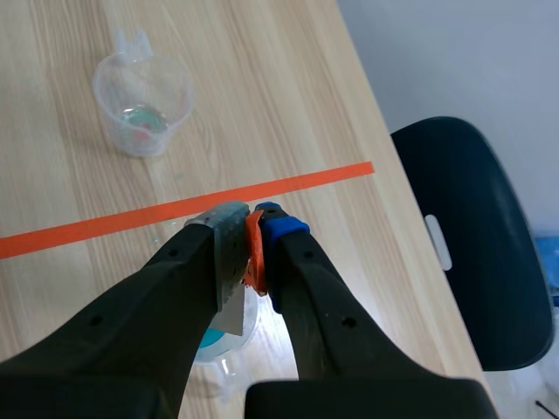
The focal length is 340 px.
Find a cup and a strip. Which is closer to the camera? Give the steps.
Cup: at (142, 91), depth ≈ 42.8 cm
Strip: at (49, 237), depth ≈ 34.4 cm
Comparison: 34.4 < 42.8
Closer: strip
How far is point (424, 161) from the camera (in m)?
0.62
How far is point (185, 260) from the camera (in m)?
0.09
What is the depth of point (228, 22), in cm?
51.2
